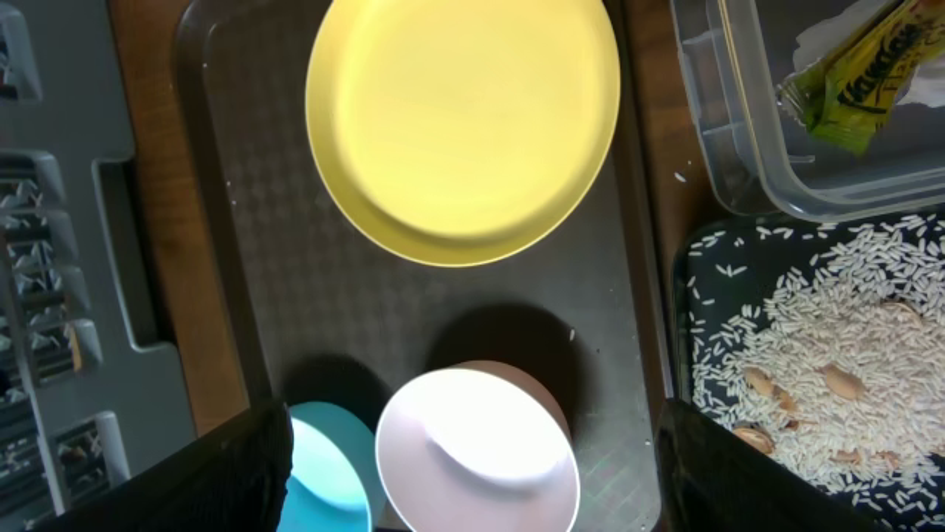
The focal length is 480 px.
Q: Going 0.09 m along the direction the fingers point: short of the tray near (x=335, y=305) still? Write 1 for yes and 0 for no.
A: 1
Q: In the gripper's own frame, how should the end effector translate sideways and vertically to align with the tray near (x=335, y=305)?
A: Go 9.3 cm left and 9.3 cm down.
